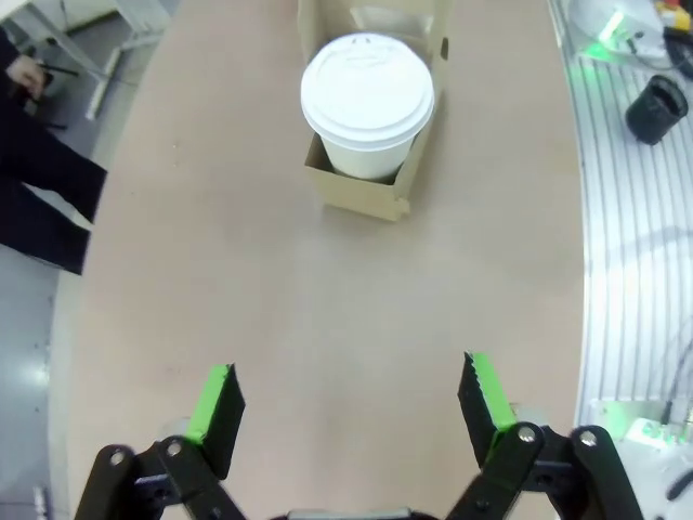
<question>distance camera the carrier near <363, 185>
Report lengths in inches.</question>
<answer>12.7 in</answer>
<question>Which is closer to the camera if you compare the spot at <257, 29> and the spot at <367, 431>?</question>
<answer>The spot at <367, 431></answer>
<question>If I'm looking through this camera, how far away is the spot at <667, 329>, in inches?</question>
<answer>17.9 in</answer>
